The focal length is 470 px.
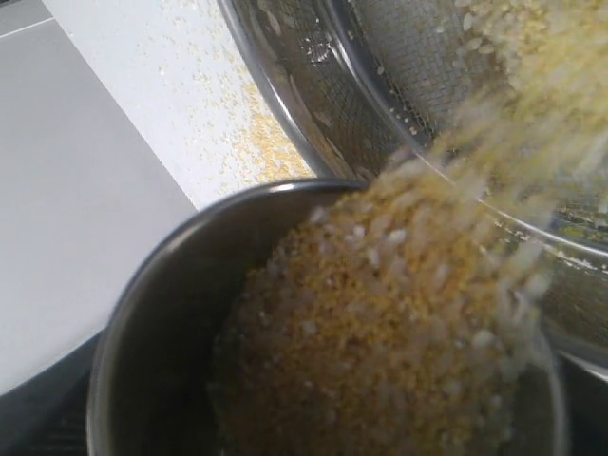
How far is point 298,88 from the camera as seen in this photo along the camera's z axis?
0.596 feet

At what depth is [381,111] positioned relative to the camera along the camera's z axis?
194 mm

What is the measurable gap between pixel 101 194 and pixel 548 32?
88.6 centimetres

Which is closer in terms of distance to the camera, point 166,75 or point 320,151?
point 320,151

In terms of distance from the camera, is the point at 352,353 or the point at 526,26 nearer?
the point at 352,353

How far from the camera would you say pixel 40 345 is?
2.564 feet

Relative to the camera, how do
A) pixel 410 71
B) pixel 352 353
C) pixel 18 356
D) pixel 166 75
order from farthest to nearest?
pixel 18 356 > pixel 166 75 > pixel 410 71 > pixel 352 353

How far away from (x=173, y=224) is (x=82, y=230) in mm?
162

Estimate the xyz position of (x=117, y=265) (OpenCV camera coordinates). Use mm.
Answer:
(-343, 108, 869)

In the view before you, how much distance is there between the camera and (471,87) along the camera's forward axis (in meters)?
0.164

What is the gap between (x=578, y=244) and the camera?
16.0cm

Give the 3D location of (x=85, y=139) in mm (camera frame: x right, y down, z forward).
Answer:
(-423, -132, 914)

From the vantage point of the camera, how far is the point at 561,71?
13.9cm

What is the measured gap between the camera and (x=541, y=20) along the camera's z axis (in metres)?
0.134

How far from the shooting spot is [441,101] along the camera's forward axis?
0.177 m

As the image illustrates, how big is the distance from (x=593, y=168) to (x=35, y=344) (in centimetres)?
85.9

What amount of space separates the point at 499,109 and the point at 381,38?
2.04 inches

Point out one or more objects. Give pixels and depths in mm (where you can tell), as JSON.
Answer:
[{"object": "cup", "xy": [157, 332]}, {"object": "sieve", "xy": [375, 77], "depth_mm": 191}]
